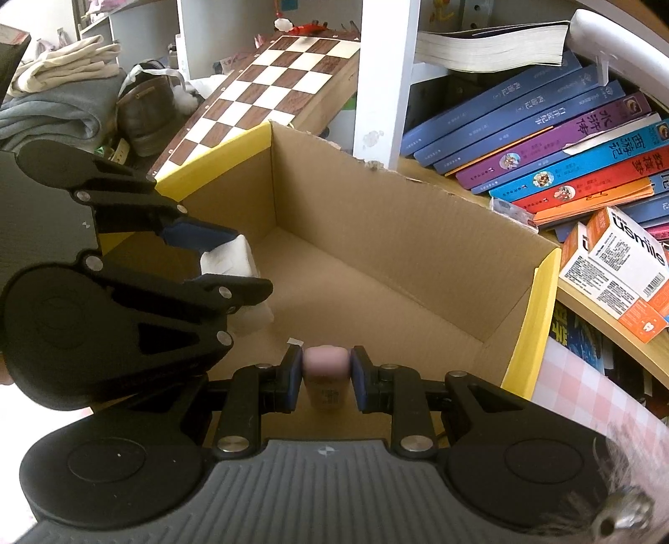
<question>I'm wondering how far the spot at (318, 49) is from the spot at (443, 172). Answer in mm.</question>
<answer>~199 mm.</answer>
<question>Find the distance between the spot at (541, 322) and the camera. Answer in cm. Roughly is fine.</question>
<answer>~12 cm.</answer>
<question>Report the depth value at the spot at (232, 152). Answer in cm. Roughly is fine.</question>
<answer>~21 cm.</answer>
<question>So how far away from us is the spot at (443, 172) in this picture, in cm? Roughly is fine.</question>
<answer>~32 cm.</answer>
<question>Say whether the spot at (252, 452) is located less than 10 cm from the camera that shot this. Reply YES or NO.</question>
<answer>YES.</answer>
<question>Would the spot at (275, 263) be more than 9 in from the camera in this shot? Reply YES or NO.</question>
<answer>YES.</answer>
